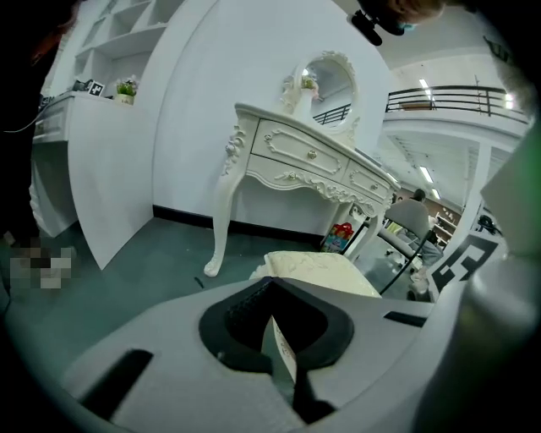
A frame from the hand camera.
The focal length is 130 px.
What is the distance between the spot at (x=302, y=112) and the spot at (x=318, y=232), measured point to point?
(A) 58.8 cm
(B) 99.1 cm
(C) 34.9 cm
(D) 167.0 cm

B

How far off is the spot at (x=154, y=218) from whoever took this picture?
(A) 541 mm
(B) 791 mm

B

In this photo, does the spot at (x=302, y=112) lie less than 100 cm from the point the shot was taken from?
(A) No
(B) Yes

B

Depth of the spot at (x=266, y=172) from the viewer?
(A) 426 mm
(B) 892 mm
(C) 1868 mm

A

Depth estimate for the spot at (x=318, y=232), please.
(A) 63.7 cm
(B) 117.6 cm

B

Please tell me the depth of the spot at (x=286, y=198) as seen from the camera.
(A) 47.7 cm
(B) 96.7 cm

B

